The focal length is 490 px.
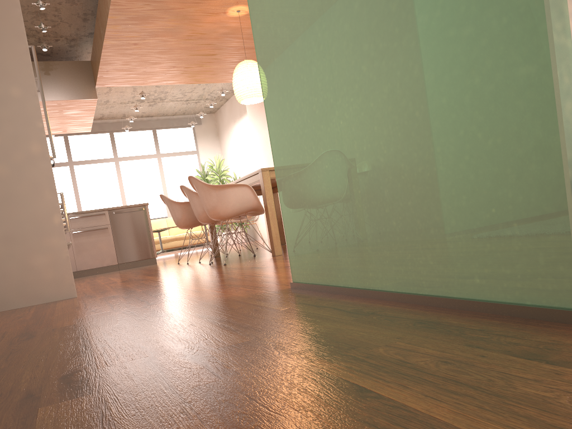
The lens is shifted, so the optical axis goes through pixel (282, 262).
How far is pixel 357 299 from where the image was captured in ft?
5.28

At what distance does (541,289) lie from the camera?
102cm

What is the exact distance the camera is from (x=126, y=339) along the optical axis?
156 centimetres

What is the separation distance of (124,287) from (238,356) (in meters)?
2.78

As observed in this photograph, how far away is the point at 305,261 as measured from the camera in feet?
6.54

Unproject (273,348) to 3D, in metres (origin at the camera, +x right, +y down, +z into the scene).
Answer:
(-0.02, 0.20, 1.15)

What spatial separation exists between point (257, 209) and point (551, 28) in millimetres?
3789

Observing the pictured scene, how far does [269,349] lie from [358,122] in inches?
30.2

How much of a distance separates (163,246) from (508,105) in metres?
9.92

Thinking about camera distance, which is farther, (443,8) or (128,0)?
(128,0)

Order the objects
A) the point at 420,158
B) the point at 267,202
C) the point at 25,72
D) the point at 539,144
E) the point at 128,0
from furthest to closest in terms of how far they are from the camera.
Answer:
the point at 128,0 → the point at 267,202 → the point at 25,72 → the point at 420,158 → the point at 539,144

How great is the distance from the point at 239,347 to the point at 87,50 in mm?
7836

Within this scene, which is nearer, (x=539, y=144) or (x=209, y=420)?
(x=209, y=420)

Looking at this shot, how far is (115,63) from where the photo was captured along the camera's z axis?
22.0 ft

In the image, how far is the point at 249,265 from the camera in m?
3.90

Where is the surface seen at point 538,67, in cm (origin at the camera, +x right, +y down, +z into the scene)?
(49, -37, 94)

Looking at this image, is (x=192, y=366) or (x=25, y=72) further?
(x=25, y=72)

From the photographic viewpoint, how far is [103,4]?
550cm

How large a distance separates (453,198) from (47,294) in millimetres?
3094

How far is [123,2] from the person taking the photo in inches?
200

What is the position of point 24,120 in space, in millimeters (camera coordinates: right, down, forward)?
(-1781, -980, 3404)

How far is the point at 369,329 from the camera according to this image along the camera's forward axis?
1184 mm

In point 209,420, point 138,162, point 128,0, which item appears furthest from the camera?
point 138,162
